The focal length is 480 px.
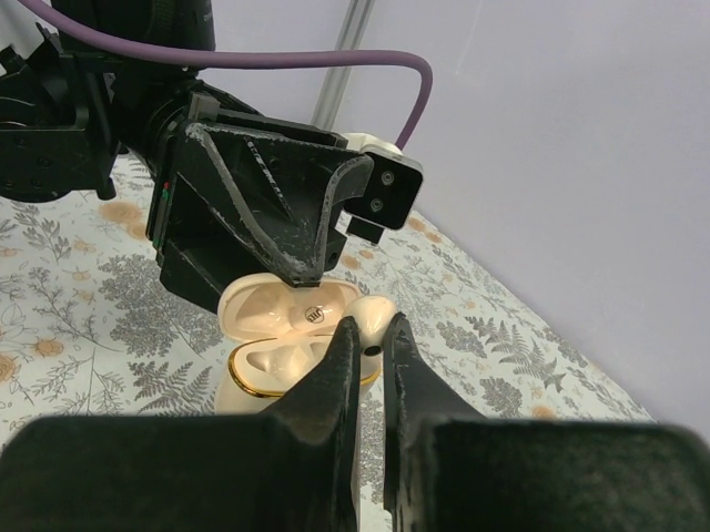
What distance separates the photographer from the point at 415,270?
0.71m

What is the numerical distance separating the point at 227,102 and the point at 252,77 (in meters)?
0.60

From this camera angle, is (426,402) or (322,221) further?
(322,221)

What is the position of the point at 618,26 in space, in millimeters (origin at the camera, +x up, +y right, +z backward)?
(300, 330, -584)

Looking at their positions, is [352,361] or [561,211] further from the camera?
[561,211]

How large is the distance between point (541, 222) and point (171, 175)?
0.62 metres

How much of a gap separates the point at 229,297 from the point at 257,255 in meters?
0.02

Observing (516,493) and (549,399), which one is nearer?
(516,493)

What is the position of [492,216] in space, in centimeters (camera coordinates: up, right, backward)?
(7.9, 22.0, -76.2)

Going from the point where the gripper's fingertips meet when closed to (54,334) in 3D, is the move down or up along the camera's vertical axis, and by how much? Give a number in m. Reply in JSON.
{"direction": "down", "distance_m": 0.039}

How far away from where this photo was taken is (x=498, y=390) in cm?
56.7

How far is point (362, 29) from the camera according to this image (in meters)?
0.86

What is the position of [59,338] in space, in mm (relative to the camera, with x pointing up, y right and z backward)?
(-63, -255, -421)

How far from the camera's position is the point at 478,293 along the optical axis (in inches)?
28.42

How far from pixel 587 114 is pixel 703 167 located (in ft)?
0.51

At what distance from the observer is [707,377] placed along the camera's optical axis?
58.8cm

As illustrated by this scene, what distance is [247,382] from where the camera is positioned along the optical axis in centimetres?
13.5

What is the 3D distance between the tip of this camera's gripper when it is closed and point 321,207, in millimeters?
71

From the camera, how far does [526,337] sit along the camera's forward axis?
0.68 m

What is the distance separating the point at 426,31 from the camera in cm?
77.7

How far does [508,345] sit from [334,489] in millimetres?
634

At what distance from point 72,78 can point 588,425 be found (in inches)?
10.89

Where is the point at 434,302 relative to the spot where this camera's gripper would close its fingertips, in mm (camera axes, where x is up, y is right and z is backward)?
(-30, 105, -514)

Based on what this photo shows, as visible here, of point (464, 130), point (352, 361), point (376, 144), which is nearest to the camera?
point (352, 361)

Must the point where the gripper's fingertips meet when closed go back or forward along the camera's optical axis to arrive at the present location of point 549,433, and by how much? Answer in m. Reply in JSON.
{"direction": "back", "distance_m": 0.116}

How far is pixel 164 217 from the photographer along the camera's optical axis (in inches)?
8.06

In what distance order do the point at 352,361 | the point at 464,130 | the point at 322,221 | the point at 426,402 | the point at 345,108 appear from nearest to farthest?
1. the point at 426,402
2. the point at 352,361
3. the point at 322,221
4. the point at 464,130
5. the point at 345,108
